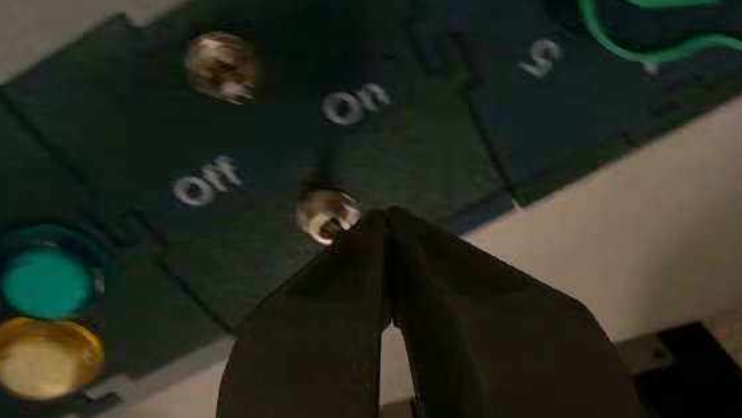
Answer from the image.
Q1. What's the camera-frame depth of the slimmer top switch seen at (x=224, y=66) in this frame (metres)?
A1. approximately 0.142 m

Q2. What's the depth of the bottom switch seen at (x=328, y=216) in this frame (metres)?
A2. approximately 0.165 m

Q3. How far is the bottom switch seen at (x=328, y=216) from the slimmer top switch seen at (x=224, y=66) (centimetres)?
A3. approximately 5.2 cm

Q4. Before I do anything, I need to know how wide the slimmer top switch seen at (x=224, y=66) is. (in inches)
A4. approximately 0.7 in

